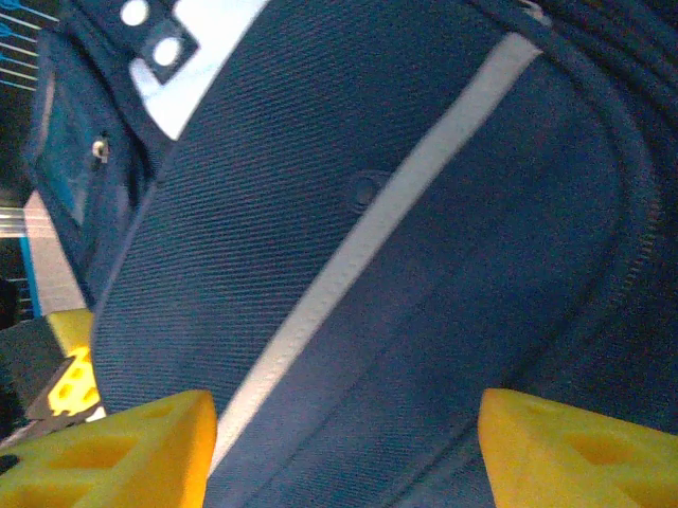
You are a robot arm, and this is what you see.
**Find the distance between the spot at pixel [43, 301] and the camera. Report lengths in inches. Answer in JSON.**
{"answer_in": 24.9}

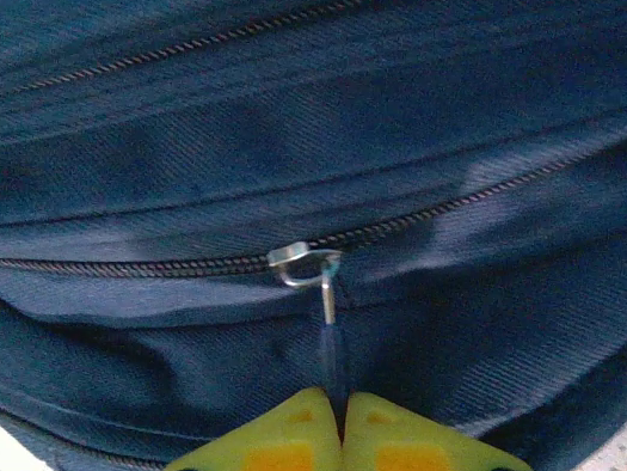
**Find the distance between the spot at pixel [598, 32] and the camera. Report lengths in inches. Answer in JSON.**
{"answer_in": 3.3}

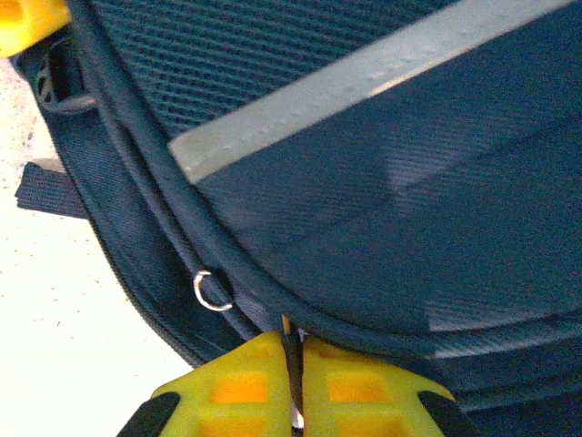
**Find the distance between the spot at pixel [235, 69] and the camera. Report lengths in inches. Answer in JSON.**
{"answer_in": 2.9}

